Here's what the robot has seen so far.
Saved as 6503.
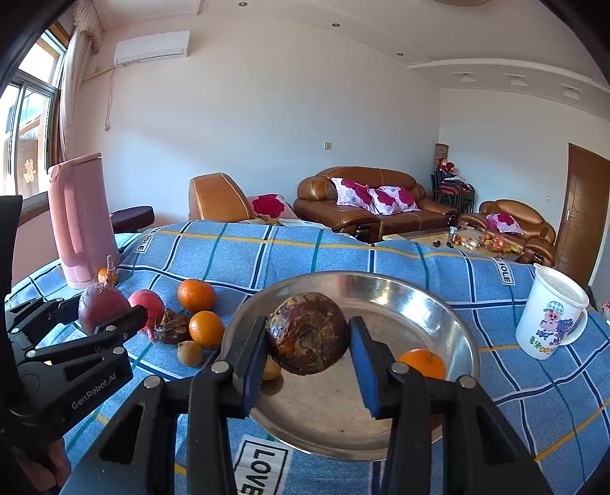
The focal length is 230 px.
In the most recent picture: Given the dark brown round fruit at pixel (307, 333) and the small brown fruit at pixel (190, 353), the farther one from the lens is the small brown fruit.
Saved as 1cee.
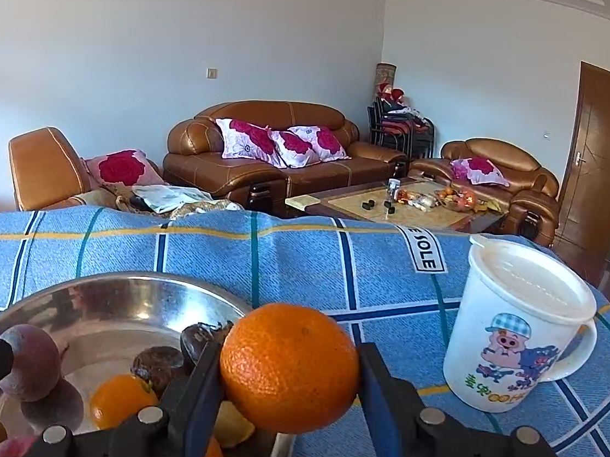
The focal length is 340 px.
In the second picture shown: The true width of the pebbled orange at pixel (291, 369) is 4.5 cm.
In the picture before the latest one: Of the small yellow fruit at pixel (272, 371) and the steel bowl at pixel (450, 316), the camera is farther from the steel bowl.
